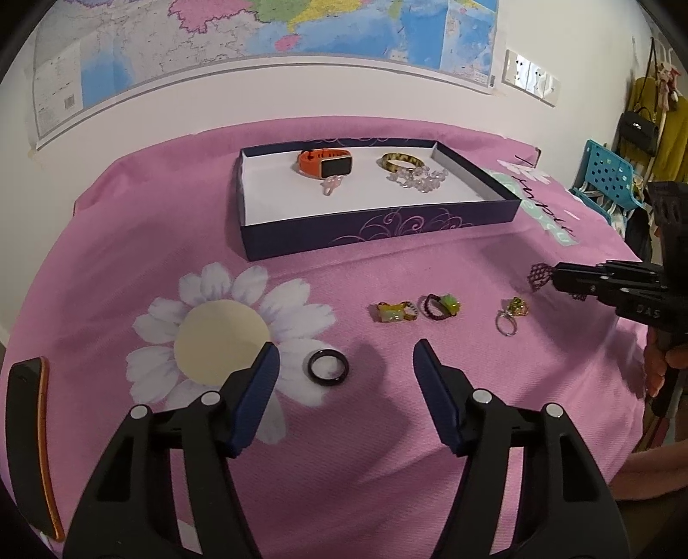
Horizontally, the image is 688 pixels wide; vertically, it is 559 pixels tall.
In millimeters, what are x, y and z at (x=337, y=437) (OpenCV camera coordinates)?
(-4, 77, 112)

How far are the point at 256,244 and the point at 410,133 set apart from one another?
384 millimetres

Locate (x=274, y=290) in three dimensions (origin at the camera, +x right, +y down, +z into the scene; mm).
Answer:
(-48, 9, 175)

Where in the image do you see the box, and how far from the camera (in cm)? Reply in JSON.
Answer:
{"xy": [369, 234], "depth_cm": 21.4}

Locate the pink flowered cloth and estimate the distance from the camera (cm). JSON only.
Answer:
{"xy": [128, 240], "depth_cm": 20.1}

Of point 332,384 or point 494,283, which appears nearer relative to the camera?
point 332,384

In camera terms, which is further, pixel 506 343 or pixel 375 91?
pixel 375 91

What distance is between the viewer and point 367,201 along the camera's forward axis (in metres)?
0.264

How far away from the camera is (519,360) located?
14.6 centimetres

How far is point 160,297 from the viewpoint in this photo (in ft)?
0.521

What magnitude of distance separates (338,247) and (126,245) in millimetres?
214

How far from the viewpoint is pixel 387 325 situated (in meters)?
0.163

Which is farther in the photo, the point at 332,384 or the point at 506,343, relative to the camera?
the point at 506,343

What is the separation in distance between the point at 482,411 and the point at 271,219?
0.716 feet

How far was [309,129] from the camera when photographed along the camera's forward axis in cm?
36.9

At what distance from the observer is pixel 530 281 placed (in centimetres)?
18.5

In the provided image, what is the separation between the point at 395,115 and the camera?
0.413 m

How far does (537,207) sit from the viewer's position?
31.6cm

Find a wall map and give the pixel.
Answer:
(267,34)

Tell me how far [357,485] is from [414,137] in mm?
500
